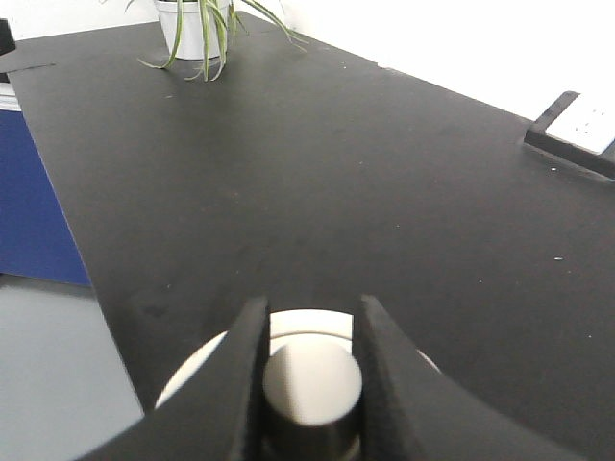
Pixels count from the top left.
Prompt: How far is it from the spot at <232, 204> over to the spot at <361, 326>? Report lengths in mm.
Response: Somewhere around 519 mm.

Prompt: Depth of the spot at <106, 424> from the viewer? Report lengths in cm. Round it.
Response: Its depth is about 118 cm.

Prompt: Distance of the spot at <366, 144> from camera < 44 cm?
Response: no

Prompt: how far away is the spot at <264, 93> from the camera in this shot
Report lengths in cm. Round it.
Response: That's 97 cm.

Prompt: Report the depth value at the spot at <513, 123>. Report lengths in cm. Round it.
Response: Around 83 cm.

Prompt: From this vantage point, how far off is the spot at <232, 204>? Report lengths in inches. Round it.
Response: That's 24 in.

